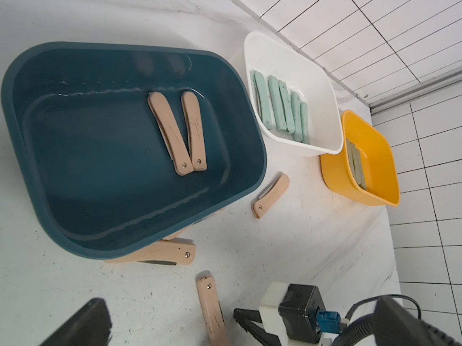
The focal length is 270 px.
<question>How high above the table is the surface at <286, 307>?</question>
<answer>12.8cm</answer>
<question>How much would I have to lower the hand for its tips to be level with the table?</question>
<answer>20.4cm</answer>
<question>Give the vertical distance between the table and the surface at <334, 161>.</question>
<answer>3.9cm</answer>
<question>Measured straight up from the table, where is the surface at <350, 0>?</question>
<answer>12.5cm</answer>
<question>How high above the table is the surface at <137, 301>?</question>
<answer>0.0cm</answer>
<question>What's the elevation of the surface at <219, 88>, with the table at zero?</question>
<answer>3.5cm</answer>
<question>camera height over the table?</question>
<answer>28.3cm</answer>
